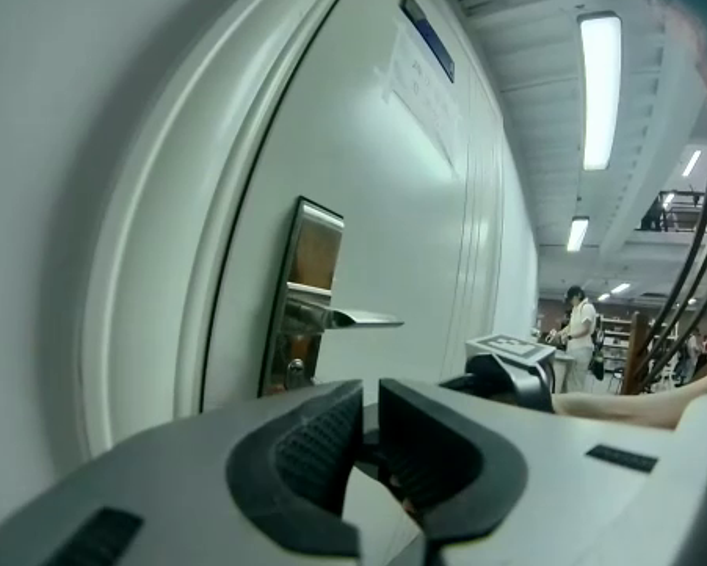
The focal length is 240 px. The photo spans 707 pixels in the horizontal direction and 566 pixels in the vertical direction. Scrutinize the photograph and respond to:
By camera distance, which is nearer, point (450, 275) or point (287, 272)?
point (287, 272)

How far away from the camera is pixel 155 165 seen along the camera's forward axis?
0.14 meters

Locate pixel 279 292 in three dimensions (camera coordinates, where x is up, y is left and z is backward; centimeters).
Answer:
(-1.0, 7.8, -24.6)

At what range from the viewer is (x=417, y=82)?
403mm

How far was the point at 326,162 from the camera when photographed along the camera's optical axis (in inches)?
10.83

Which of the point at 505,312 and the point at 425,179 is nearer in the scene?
the point at 425,179

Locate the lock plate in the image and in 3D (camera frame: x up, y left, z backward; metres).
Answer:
(304,300), at (-0.019, 0.054, -0.261)

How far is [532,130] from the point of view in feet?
4.57

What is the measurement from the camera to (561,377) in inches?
81.50

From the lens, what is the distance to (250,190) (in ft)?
0.71

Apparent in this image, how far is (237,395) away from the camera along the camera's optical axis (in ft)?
0.74

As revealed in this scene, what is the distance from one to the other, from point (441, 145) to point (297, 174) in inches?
16.46

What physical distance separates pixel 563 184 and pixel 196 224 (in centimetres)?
306.4

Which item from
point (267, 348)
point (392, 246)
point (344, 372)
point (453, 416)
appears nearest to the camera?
point (453, 416)

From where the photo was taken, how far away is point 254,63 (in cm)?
17.9

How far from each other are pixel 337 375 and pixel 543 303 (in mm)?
5027

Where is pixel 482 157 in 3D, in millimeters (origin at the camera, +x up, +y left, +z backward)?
(459, -470, -729)

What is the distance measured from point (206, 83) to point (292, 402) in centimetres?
25.2
